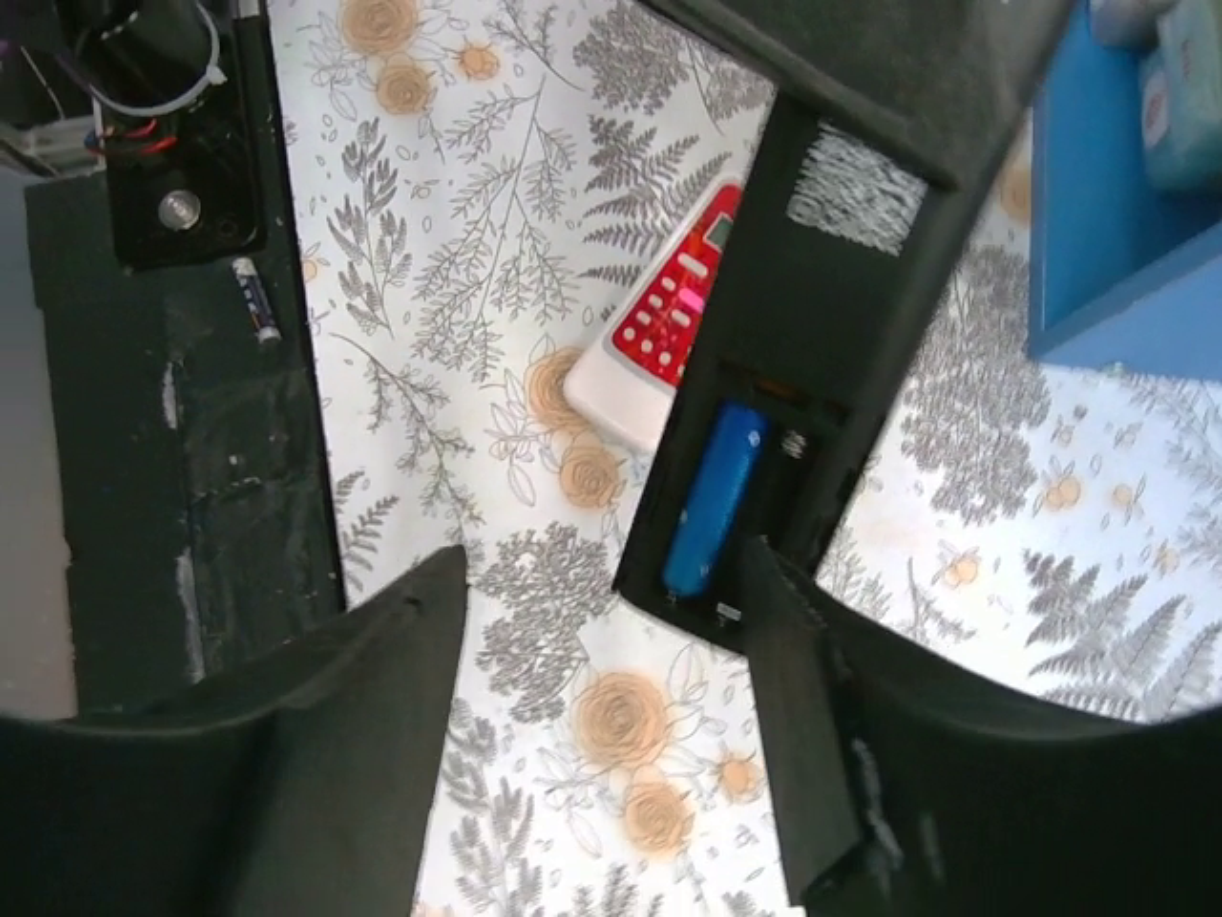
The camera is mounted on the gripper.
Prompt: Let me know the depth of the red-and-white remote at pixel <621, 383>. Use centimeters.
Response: 32.6 centimeters.

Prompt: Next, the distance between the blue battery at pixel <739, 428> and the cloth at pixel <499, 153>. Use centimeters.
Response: 27.3 centimeters.

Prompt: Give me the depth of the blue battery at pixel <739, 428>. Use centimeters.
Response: 14.2 centimeters.

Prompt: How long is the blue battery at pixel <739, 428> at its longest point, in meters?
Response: 0.042 meters.

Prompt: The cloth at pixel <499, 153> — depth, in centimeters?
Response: 36.1 centimeters.

